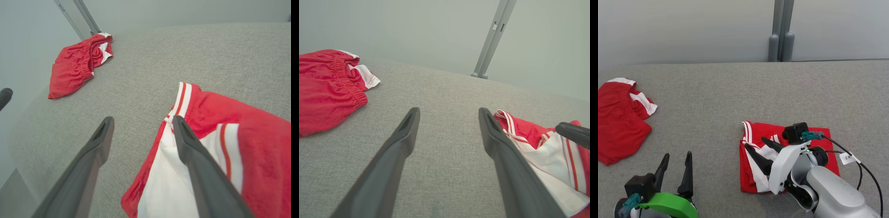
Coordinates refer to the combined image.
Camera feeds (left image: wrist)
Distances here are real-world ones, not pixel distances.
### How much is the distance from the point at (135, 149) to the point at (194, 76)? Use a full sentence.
From the point at (135, 149) to the point at (194, 76) it is 142 mm.

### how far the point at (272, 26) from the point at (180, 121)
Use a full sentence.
The point at (272, 26) and the point at (180, 121) are 279 mm apart.

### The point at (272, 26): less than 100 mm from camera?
no

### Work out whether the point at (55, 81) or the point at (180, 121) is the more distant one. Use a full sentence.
Of the point at (55, 81) and the point at (180, 121), the camera is farther from the point at (55, 81).

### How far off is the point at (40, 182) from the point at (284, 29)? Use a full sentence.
The point at (40, 182) lies at a distance from the point at (284, 29) of about 461 mm.

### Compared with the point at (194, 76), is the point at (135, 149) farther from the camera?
no

